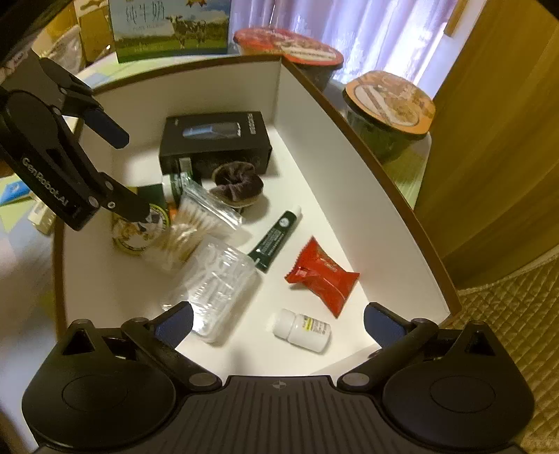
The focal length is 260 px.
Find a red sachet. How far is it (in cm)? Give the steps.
Location: (323, 276)
Edges: (298, 257), (349, 295)
Size in pixels = √((349 - 298)² + (295 - 257)²) = 64 px
Physical size ≈ 6.3 cm
Depth = focal length × physical size / size in pixels = 260 × 6.3 / 64 = 25.6 cm
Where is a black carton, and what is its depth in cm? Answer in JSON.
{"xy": [212, 139], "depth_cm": 27.8}
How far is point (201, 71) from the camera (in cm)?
25.7
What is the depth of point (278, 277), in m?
0.26
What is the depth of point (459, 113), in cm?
37.5
